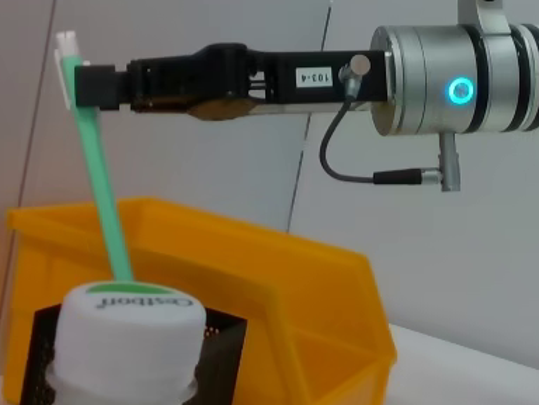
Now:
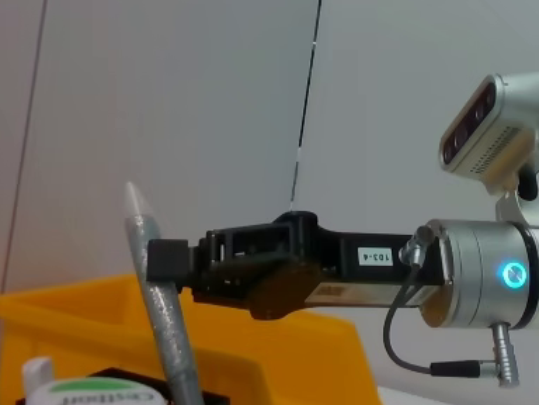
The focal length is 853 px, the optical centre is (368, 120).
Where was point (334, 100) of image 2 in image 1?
[353, 36]
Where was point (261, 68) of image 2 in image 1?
out of view
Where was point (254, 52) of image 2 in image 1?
out of view
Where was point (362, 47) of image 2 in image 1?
out of view
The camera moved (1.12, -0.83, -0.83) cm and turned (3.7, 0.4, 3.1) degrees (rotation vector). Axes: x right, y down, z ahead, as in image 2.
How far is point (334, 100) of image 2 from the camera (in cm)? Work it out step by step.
Same point in image 1: (353, 36)
Lens distortion: small
Without the rotation = (353, 36) rotated by (-3.7, -0.4, -3.1) degrees = (344, 92)
Shift in x = 344 - 334 = 10 px
Pixels from centre = 344 - 368 = -24 px
Depth = (focal length × move right - pixels from centre × move ahead) / shift = (853 × 1.12 - (-24) × (-0.83)) / 10 = (955.36 - 19.92) / 10 = 935.44 / 10 = 93.5 cm
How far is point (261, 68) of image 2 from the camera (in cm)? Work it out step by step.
Same point in image 1: out of view, so can't triangulate
Depth by eye ≈ 86.2 cm
